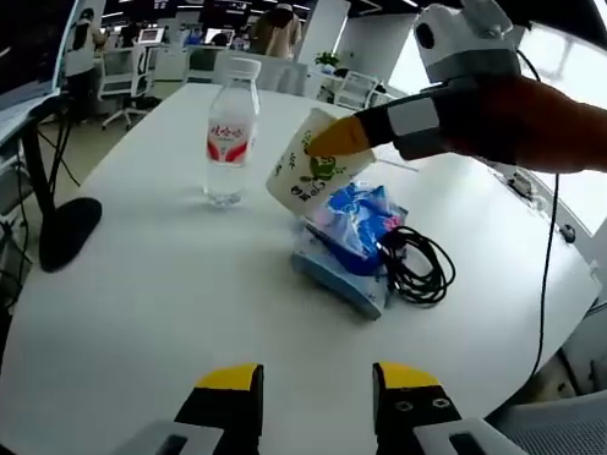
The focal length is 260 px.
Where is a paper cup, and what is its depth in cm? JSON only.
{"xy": [309, 171], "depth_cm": 19.2}
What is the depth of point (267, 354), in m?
0.188
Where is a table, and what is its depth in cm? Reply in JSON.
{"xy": [152, 303], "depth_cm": 18.2}
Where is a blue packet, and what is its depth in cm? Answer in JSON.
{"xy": [348, 236], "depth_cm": 27.1}
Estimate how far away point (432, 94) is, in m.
0.129
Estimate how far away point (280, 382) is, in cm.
17.5
